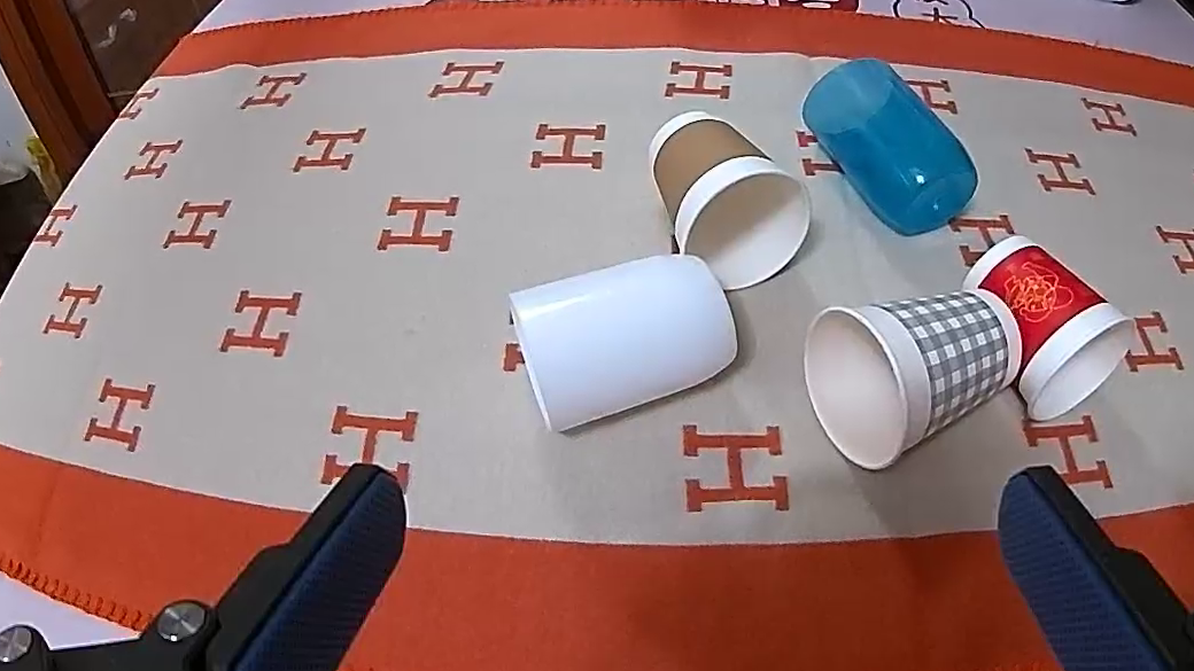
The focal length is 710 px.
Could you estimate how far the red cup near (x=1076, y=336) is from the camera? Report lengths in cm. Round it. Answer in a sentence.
The estimated depth of the red cup near (x=1076, y=336) from the camera is 29 cm.

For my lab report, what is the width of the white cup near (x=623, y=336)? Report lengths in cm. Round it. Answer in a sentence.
The white cup near (x=623, y=336) measures 6 cm across.

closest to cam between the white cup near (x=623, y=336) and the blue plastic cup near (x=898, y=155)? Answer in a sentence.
Of the white cup near (x=623, y=336) and the blue plastic cup near (x=898, y=155), the lower depth value goes to the white cup.

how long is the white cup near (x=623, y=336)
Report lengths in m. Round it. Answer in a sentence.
The estimate for the length of the white cup near (x=623, y=336) is 0.09 m.

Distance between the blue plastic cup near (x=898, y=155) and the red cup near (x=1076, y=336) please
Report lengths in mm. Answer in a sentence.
The vector from the blue plastic cup near (x=898, y=155) to the red cup near (x=1076, y=336) has a length of 151 mm.

